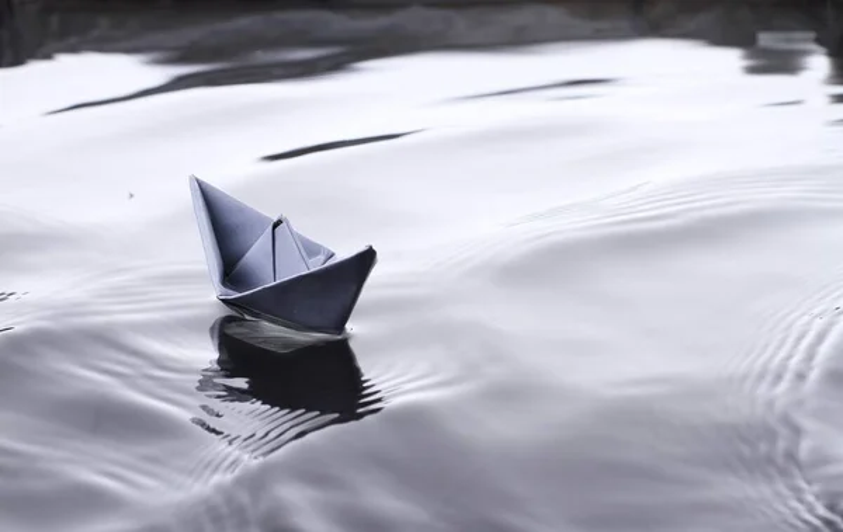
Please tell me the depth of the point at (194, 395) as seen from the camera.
159 centimetres
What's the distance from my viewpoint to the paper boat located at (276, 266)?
167 centimetres
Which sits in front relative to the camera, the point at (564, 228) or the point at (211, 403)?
the point at (211, 403)
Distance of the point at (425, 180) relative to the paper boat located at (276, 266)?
52 centimetres
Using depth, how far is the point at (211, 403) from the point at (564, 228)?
53 centimetres
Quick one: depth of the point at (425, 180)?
216 centimetres
